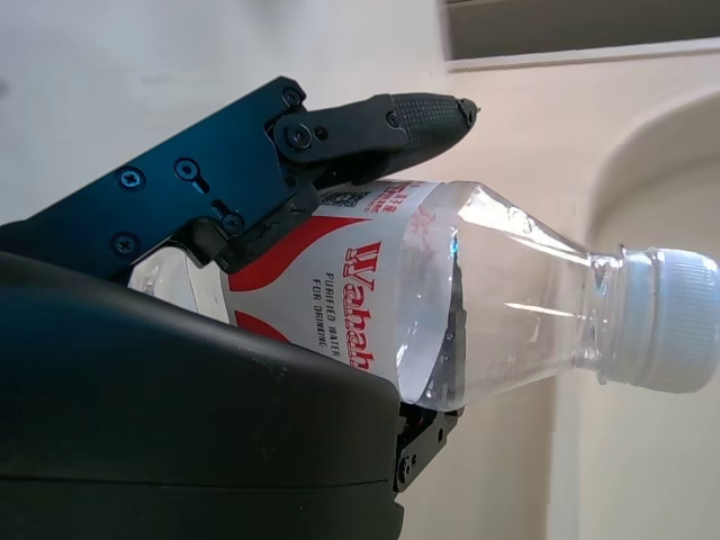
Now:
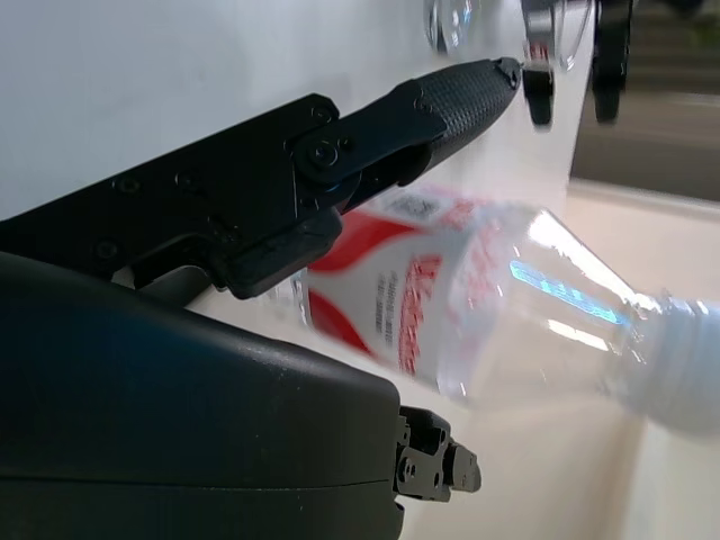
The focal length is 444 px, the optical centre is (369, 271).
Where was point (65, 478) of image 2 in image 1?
on the gripper
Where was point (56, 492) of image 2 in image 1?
on the gripper
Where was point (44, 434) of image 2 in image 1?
on the gripper
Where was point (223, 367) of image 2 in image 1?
on the gripper
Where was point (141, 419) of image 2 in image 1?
on the gripper
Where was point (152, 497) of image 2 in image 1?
on the gripper
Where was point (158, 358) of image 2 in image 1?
on the gripper
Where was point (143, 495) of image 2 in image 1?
on the gripper
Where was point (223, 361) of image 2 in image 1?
on the gripper
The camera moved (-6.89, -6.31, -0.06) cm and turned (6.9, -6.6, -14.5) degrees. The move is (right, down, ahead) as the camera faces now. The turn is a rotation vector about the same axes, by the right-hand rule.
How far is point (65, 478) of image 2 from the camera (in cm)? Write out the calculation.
Match in image 1: it moves with the camera, so can't triangulate
Estimated depth ≈ 4.7 cm
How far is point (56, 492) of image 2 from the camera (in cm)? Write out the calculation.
Match in image 1: it moves with the camera, so can't triangulate
Estimated depth ≈ 4.7 cm
